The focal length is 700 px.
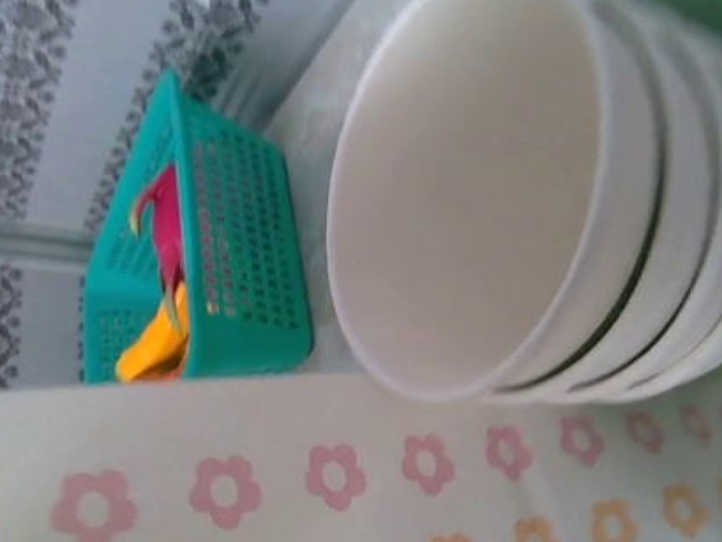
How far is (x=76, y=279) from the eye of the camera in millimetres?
842

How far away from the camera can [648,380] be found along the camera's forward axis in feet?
0.469

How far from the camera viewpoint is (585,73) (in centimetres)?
14.7

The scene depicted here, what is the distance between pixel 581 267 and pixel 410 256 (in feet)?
0.247

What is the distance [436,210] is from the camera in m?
0.184

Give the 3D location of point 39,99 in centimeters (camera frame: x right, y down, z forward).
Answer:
(-28.8, -15.2, 63.1)

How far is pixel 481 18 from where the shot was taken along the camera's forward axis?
146 mm

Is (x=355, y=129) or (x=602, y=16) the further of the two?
(x=355, y=129)

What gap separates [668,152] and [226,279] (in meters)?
0.383

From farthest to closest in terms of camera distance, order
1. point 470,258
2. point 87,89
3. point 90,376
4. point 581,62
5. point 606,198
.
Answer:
point 90,376 → point 87,89 → point 470,258 → point 581,62 → point 606,198

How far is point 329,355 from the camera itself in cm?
49.3

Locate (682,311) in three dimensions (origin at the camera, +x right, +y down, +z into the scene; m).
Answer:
(0.060, 0.008, 0.130)

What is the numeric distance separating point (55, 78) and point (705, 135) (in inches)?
23.53

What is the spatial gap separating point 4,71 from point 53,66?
0.042 m

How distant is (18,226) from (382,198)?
2.419 ft

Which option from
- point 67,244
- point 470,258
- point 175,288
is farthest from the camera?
point 67,244

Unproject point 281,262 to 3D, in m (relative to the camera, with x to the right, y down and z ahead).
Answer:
(-0.060, -0.006, 0.528)

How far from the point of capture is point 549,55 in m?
0.147

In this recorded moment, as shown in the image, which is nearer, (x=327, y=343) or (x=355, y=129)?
(x=355, y=129)

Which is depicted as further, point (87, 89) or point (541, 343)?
point (87, 89)

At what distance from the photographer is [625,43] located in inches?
4.99

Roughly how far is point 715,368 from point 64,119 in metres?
0.642

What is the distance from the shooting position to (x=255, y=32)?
593mm
